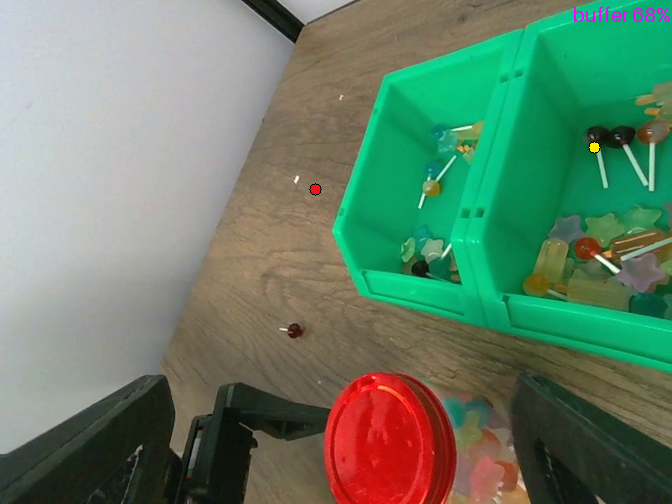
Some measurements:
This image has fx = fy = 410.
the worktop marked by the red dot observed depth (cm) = 51.1
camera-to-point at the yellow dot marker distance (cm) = 26.5
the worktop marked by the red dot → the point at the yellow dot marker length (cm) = 31.3
